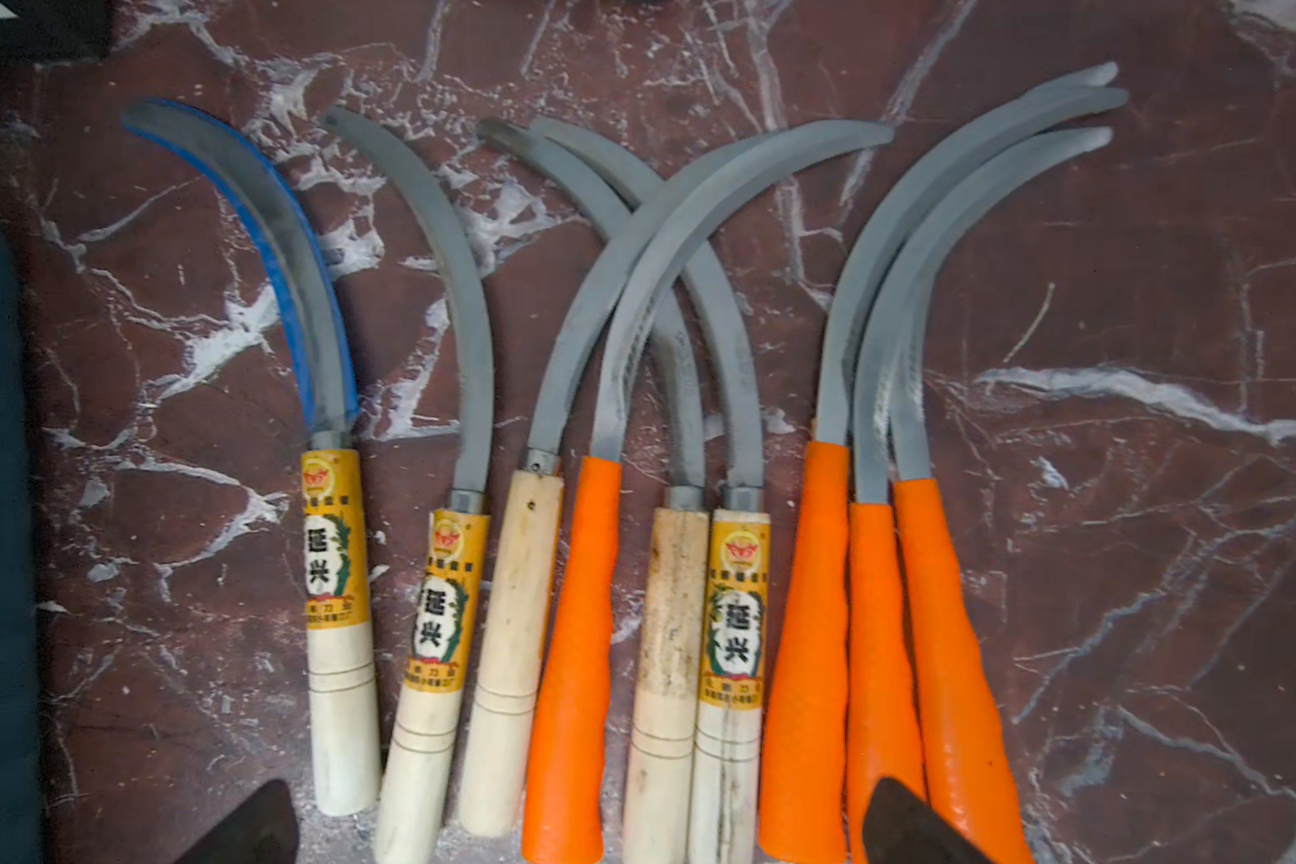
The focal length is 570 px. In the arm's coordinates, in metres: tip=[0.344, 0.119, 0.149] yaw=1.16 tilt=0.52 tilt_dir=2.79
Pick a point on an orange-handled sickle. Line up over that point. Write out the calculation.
Orange-handled sickle: pixel (886, 736)
Spot straight below the gripper: (593, 647)
Error right in the image ≈ 0.107 m
Error up in the image ≈ -0.028 m
Image right, in the arm's axes = (cos(yaw), sin(yaw)) = (cos(1.16), sin(1.16)) = (0.399, 0.917)
Image up, in the arm's axes = (-sin(yaw), cos(yaw)) = (-0.917, 0.399)
Move = error right · image right + error up · image up = 0.107 · (0.399, 0.917) + (-0.028) · (-0.917, 0.399) = (0.068, 0.087) m
Target = tip + move = (0.344, 0.119) + (0.068, 0.087) = (0.412, 0.206) m
Length of the move = √(0.068² + 0.087²) = 0.110 m
Lined up before moving (within 0.02 m)? 0.110 ≥ 0.02, so no
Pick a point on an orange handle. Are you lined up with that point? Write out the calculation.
Orange handle: pixel (576, 690)
Spot straight below the gripper: (593, 647)
Error right in the image ≈ -0.007 m
Error up in the image ≈ -0.015 m
Image right, in the arm's axes = (cos(yaw), sin(yaw)) = (cos(1.16), sin(1.16)) = (0.399, 0.917)
Image up, in the arm's axes = (-sin(yaw), cos(yaw)) = (-0.917, 0.399)
Move = error right · image right + error up · image up = -0.007 · (0.399, 0.917) + (-0.015) · (-0.917, 0.399) = (0.011, -0.012) m
Target = tip + move = (0.344, 0.119) + (0.011, -0.012) = (0.355, 0.107) m
Length of the move = √(0.011² + (-0.012)²) = 0.016 m
Lined up (within 0.02 m)? 0.016 < 0.02, so yes
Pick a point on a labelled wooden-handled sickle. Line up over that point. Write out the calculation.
Labelled wooden-handled sickle: pixel (458, 528)
Spot straight below the gripper: (593, 647)
Error right in the image ≈ -0.051 m
Error up in the image ≈ 0.042 m
Image right, in the arm's axes = (cos(yaw), sin(yaw)) = (cos(1.16), sin(1.16)) = (0.399, 0.917)
Image up, in the arm's axes = (-sin(yaw), cos(yaw)) = (-0.917, 0.399)
Move = error right · image right + error up · image up = -0.051 · (0.399, 0.917) + 0.042 · (-0.917, 0.399) = (-0.059, -0.030) m
Target = tip + move = (0.344, 0.119) + (-0.059, -0.030) = (0.285, 0.089) m
Length of the move = √((-0.059)² + (-0.030)²) = 0.066 m
Lined up before moving (within 0.02 m)? 0.066 ≥ 0.02, so no
